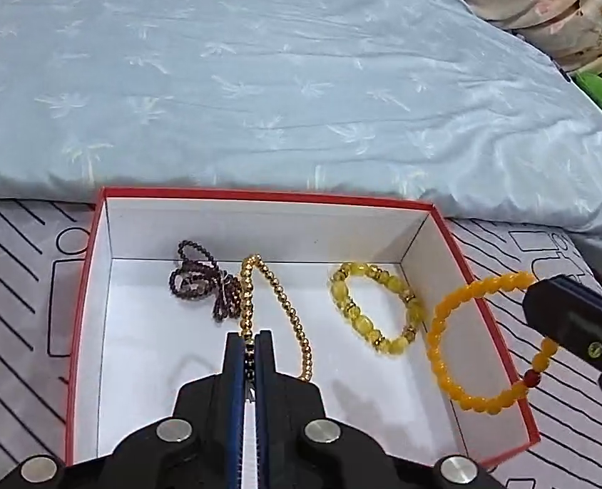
<question>How far back from the spot at x=8, y=156 is the spot at x=542, y=100 along the optical axis?</question>
<answer>16.7 inches</answer>
<question>Give the 3D distance separating the spot at x=542, y=100 and the spot at x=409, y=322.</question>
<answer>24.5 inches</answer>
<question>What's the depth to the spot at x=396, y=398?</question>
<answer>10.5 inches</answer>
<question>Please report the distance between the lens and the spot at x=403, y=175.</question>
<answer>14.6 inches</answer>
<question>How far away does the spot at x=409, y=322 sit from the point where this was shot?</question>
<answer>12.1 inches</answer>
